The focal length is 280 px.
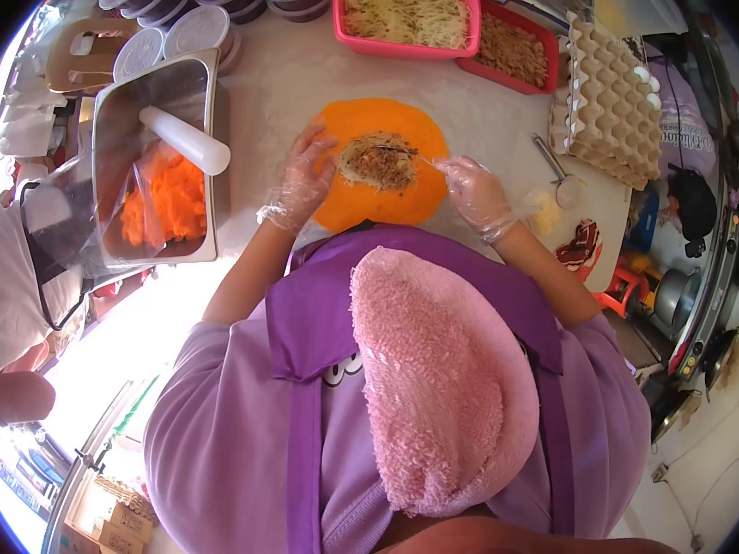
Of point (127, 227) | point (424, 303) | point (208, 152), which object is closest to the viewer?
point (424, 303)

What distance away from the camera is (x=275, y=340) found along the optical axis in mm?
182

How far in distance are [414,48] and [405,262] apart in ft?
1.12

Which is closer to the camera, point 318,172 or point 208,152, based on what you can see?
point 208,152

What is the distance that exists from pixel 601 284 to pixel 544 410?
2.206 feet

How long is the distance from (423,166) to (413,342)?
42.0cm

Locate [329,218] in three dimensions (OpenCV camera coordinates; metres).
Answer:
(-0.070, -0.104, 0.491)

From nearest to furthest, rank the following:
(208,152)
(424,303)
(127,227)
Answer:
(424,303) → (208,152) → (127,227)

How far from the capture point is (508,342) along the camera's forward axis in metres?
0.13

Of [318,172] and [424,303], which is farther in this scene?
[318,172]

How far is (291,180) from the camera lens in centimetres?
35.8

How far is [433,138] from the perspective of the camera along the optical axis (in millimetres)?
455

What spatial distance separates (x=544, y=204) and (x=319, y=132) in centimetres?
42.1

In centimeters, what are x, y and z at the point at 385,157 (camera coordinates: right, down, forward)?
(2.5, -18.7, 41.5)

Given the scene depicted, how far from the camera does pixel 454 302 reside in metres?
0.15

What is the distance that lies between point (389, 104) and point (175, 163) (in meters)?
0.36

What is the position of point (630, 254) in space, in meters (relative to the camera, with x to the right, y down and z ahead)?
(1.466, -0.140, 1.079)

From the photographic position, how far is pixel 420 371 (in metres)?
0.11

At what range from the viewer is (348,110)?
418 mm

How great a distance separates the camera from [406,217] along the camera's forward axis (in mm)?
501

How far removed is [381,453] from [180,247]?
47.6cm

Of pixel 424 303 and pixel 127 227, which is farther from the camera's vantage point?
pixel 127 227

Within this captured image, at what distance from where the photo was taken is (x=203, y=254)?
1.174 feet
